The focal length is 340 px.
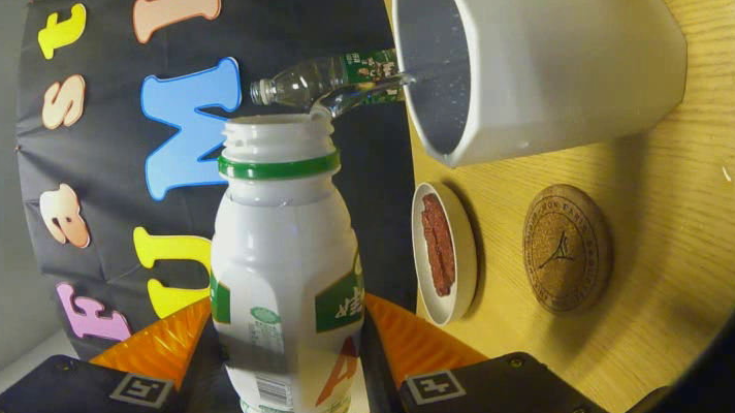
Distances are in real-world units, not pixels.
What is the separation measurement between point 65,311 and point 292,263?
4.143ft

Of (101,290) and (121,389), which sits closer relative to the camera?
(121,389)

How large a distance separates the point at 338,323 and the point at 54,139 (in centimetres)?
104.6

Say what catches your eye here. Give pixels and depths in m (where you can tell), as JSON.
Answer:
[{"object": "round cork coaster", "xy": [566, 249]}, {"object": "large white cup", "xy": [553, 65]}, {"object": "clear plastic bottle", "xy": [316, 81]}, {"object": "white plastic bottle", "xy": [285, 261], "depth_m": 0.095}, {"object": "wooden table", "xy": [698, 189]}, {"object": "small white dish", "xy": [445, 253]}]

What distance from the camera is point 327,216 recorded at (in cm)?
10.2

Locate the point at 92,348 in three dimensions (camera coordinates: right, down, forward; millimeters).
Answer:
(-910, 646, 805)

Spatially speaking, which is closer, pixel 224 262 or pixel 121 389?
pixel 121 389

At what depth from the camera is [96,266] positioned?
739mm

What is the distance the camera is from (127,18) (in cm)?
58.1

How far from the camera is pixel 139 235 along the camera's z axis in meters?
0.727

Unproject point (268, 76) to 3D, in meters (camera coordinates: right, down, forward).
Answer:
(-0.211, -0.328, 0.674)

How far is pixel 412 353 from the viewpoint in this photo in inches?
3.97

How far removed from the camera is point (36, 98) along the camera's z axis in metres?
0.596

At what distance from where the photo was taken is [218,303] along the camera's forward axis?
0.104 m

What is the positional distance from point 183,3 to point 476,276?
900mm

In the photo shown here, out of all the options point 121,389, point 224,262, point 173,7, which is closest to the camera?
point 121,389

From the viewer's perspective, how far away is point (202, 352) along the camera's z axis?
0.096m

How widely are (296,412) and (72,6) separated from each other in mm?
1183
